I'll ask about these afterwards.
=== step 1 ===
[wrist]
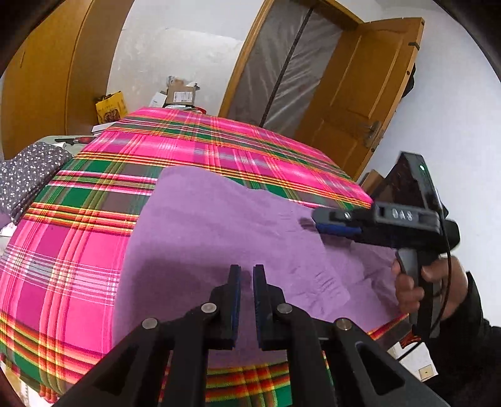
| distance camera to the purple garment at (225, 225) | 18 cm |
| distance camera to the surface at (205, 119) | 55 cm |
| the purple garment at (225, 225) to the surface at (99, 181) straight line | 19 cm |
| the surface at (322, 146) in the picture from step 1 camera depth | 135 cm |
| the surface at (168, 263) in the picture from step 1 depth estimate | 13 cm |
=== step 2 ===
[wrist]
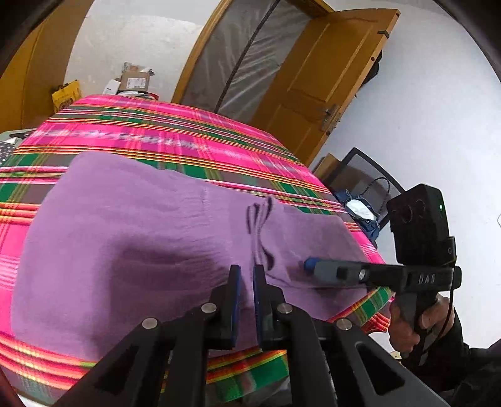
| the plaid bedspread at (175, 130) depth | 37 cm |
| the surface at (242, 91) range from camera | 155 cm |
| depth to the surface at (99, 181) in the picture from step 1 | 19 cm |
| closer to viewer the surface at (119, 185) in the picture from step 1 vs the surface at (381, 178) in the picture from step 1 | the surface at (119, 185) in the picture from step 1 |
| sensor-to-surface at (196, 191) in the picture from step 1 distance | 19 cm |
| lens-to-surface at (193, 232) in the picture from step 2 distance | 16 cm |
